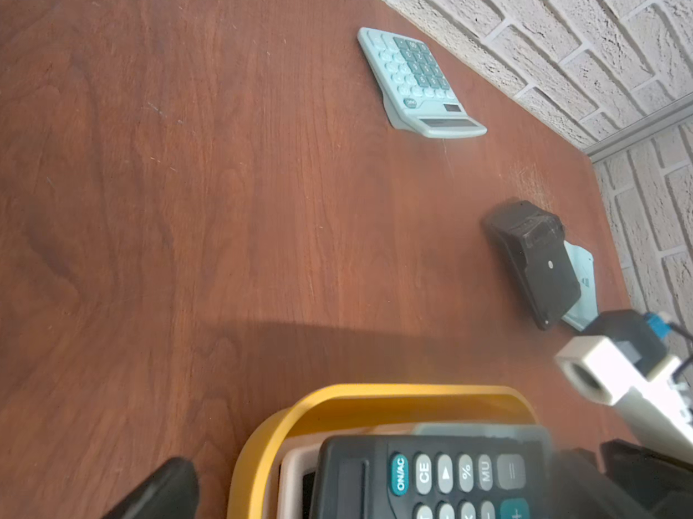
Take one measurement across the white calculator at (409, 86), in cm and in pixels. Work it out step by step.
True size ≈ 14.4 cm
Endpoints: (368, 28), (447, 138)
Apparent size = sqrt((447 - 368)^2 + (138 - 28)^2) = 135 px
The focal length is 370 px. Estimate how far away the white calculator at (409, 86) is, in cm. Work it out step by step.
Depth = focal length * true size / apparent size = 370 * 14.4 / 135 = 39.5 cm
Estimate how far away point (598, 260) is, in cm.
66.3
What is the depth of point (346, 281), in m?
0.305
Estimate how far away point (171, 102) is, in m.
0.256
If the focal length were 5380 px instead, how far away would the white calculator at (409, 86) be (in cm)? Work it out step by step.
Depth = focal length * true size / apparent size = 5380 * 14.4 / 135 = 573.9 cm
